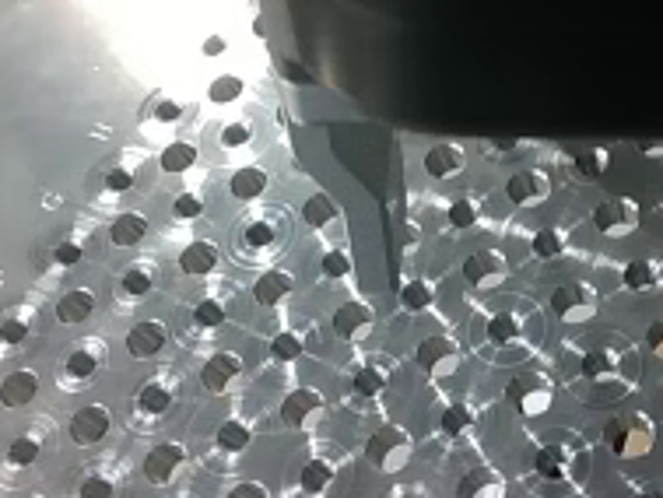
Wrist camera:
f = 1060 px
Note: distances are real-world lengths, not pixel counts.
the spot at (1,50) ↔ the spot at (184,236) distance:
85 millimetres.
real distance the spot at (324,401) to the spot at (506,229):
50 millimetres.
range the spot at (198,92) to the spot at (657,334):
125 millimetres.
